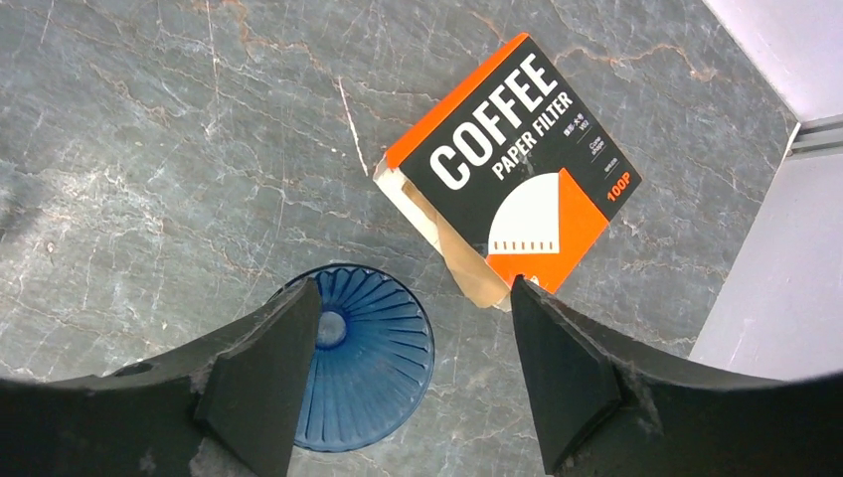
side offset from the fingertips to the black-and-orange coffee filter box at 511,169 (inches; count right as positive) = +2.3
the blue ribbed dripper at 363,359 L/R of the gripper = left
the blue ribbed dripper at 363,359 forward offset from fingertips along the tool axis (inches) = 1.2
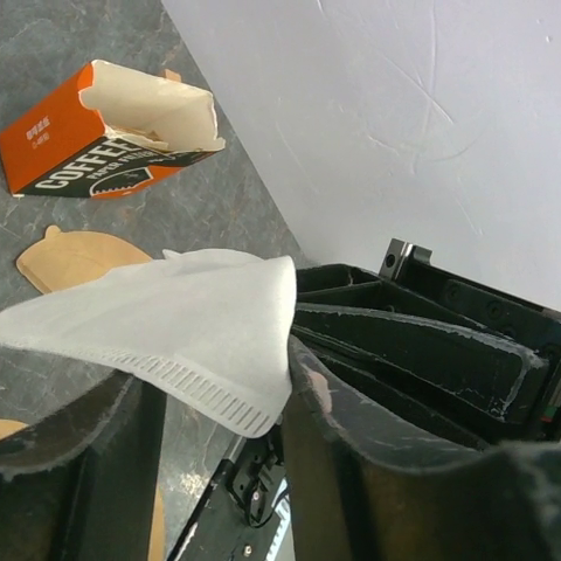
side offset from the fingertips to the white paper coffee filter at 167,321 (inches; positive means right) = -0.6
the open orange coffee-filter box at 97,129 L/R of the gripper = left
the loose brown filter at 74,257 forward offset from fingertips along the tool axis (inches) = 8.9
